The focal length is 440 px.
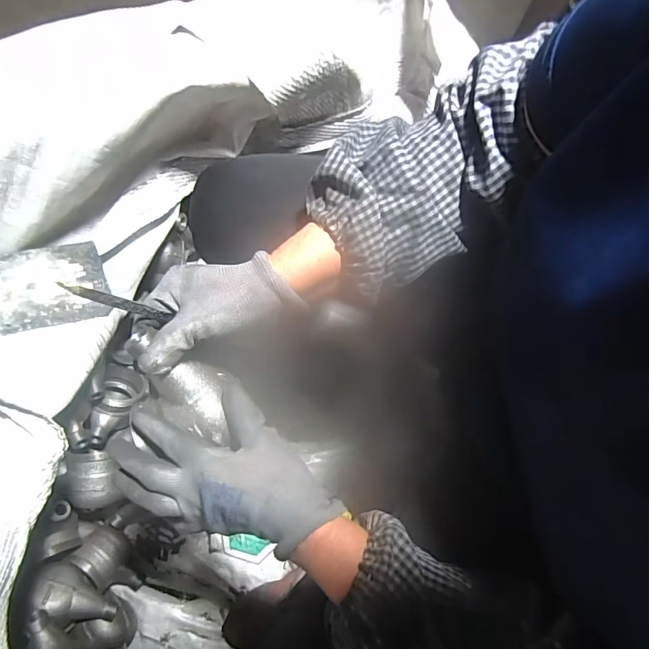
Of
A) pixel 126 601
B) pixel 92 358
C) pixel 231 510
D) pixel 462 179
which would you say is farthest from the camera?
pixel 126 601

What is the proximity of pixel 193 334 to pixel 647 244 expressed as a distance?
25.1cm

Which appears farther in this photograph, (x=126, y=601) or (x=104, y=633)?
(x=126, y=601)

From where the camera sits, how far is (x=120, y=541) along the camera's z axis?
59.6cm

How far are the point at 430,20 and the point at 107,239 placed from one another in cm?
48.4

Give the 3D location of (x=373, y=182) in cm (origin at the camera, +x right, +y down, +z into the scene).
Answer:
(3.2, -9.7, 32.1)

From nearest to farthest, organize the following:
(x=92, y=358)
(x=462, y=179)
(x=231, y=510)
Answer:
(x=231, y=510)
(x=462, y=179)
(x=92, y=358)

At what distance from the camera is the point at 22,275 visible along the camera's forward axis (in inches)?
19.96

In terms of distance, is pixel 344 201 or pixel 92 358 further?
pixel 92 358

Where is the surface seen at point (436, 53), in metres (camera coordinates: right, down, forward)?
(0.133, -0.329, 0.586)

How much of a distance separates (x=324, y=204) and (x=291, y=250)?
0.042m

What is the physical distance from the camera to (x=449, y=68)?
595 millimetres

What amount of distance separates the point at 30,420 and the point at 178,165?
1.223ft

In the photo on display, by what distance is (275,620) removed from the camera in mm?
629

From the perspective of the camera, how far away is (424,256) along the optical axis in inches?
12.91

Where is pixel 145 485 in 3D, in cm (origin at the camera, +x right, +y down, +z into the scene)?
(-13.1, 11.8, 30.0)

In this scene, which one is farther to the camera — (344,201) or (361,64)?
(361,64)

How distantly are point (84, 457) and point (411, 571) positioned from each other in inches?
18.62

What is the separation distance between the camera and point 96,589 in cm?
54.7

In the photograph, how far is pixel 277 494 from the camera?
0.937 ft

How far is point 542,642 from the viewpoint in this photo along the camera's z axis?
0.236m

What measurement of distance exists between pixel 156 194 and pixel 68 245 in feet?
0.431

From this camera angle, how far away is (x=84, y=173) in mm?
486
